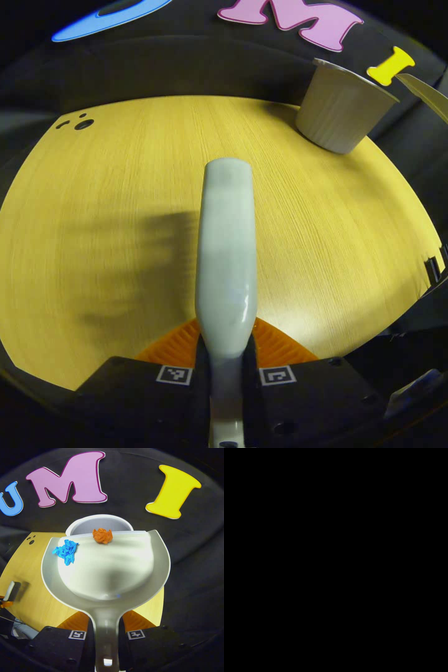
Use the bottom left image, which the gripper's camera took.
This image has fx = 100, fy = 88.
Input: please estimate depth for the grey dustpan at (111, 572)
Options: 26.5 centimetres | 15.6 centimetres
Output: 15.6 centimetres
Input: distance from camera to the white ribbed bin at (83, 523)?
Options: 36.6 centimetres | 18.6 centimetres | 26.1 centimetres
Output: 36.6 centimetres
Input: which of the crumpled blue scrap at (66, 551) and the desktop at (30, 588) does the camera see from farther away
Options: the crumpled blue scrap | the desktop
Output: the desktop
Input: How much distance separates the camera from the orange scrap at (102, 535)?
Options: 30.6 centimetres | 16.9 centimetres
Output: 16.9 centimetres
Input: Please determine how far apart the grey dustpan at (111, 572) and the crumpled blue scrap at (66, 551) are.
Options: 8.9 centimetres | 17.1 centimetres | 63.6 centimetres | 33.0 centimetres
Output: 8.9 centimetres
